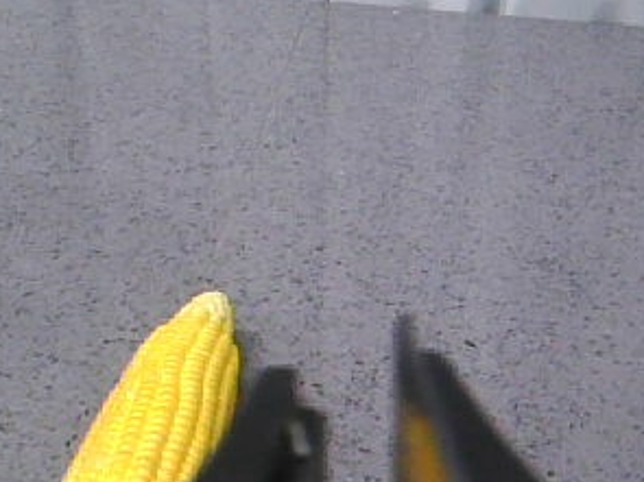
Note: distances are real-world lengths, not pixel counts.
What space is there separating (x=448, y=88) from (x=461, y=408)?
0.582 m

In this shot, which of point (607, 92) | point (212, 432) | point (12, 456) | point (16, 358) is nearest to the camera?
point (212, 432)

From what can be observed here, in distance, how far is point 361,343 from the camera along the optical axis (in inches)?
18.57

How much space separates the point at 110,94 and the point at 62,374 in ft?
0.802

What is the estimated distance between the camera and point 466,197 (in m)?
0.566

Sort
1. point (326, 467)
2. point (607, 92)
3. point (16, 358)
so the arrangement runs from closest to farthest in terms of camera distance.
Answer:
1. point (326, 467)
2. point (16, 358)
3. point (607, 92)

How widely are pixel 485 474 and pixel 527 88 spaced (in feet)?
1.979

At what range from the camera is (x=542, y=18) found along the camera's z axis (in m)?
0.758

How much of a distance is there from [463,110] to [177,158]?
17.7 centimetres

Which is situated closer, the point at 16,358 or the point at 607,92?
the point at 16,358

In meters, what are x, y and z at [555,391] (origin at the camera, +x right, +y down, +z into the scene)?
(0.096, 0.062, 0.451)

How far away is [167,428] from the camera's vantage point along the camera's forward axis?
0.368 m

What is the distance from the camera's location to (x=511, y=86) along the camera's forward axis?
0.672 meters

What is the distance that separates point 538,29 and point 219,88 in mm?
238

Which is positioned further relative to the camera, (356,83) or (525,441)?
(356,83)

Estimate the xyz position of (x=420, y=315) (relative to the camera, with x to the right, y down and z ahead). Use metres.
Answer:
(0.044, 0.033, 0.488)

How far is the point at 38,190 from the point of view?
0.561m

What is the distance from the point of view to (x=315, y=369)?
0.456 metres

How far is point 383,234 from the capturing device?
537 mm

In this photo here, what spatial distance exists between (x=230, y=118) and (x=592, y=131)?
21.3cm

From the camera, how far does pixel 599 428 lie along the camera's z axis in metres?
0.434

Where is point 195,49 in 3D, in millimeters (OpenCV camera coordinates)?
(-84, -127, 702)

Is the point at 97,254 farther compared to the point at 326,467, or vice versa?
the point at 97,254
